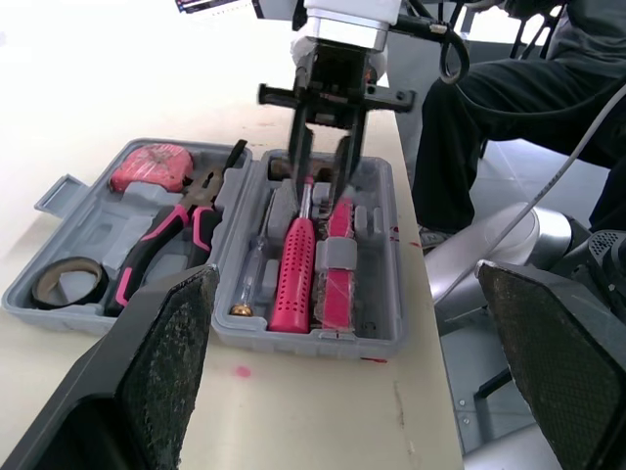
sensor-to-tape roll located at <67, 283> distance (cm)	24.1
sensor-to-spot at <269, 102> distance (cm)	24.8
sensor-to-spot at <353, 316> distance (cm)	23.4
sensor-to-spot at <323, 110> distance (cm)	24.8
sensor-to-spot at <220, 170> distance (cm)	32.9
sensor-to-spot at <417, 330> distance (cm)	24.6
Distance (the spot at <373, 102>, the tape roll located at <67, 283>) (cm)	22.3
the spot at <156, 291> vs the spot at <373, 102> nearer	spot at <156, 291>
